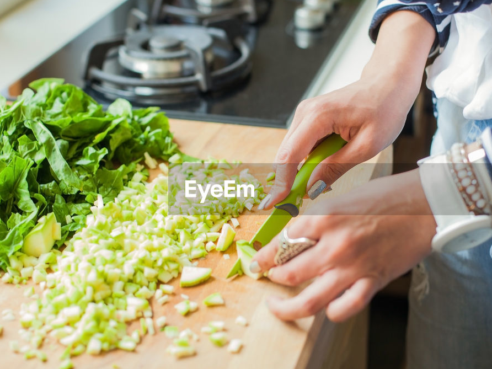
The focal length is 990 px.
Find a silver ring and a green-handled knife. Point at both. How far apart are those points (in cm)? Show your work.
Silver ring: at (291, 247), depth ≈ 92.2 cm
Green-handled knife: at (287, 203), depth ≈ 100.9 cm
Difference across the image ≈ 4.0 cm
Depth difference = 100.9 - 92.2 = 8.7 cm
Straight-line distance = √(difference across the image² + depth difference²) = √(4.0² + 8.7²) = 9.6 cm
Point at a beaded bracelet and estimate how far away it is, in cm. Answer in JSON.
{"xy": [468, 182], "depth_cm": 87.7}
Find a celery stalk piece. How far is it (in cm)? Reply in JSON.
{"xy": [42, 236], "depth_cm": 99.3}
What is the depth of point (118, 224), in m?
1.034
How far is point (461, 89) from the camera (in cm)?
106.4
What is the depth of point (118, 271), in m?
0.953
